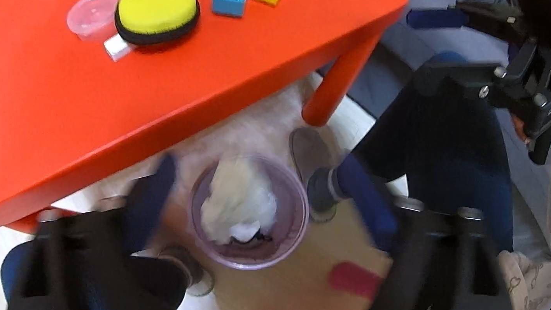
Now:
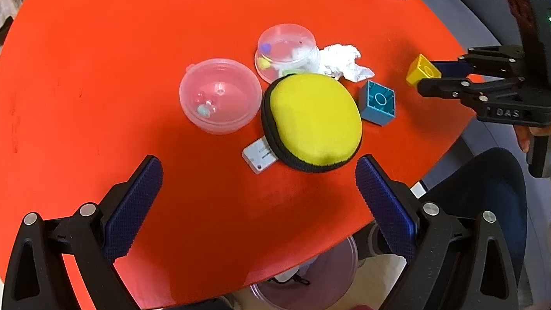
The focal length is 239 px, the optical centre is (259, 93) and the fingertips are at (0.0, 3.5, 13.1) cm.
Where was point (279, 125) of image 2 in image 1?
[121, 12]
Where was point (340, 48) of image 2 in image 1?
out of view
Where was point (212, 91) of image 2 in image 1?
[89, 14]
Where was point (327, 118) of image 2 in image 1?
[160, 1]
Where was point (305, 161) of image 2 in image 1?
[140, 32]
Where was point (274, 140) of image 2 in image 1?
[118, 26]
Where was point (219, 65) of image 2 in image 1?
out of view
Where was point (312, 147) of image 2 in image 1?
[145, 21]
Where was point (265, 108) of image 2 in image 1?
[117, 8]
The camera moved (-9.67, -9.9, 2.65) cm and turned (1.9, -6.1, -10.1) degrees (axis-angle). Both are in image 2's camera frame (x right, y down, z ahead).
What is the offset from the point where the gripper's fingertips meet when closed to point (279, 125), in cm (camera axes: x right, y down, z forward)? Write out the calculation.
Same point in image 1: (121, 12)
Lens distortion: too large to triangulate
Depth by eye ≈ 15.3 cm
Right of the camera = (x − centre x) × depth ÷ focal length = (279 − 259) × 15.3 ÷ 239 = 1.3 cm
Down from the camera = (y − centre y) × depth ÷ focal length = (125 − 93) × 15.3 ÷ 239 = 2.0 cm
From the fingertips = (right, down, depth) − fingertips = (1.3, 2.0, 15.3) − (0.0, 3.5, 13.1) = (1.3, -1.5, 2.2) cm
Would the fingertips close on that exact spot? no
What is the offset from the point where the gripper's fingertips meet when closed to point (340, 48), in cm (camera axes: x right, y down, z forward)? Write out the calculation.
Same point in image 1: out of view, so can't triangulate
Depth by eye ≈ 21.8 cm
Right of the camera ≈ 7.8 cm
Down from the camera ≈ -4.3 cm
From the fingertips = (right, down, depth) − fingertips = (7.8, -4.3, 21.8) − (0.0, 3.5, 13.1) = (7.8, -7.8, 8.7) cm
Would the fingertips close on that exact spot? no
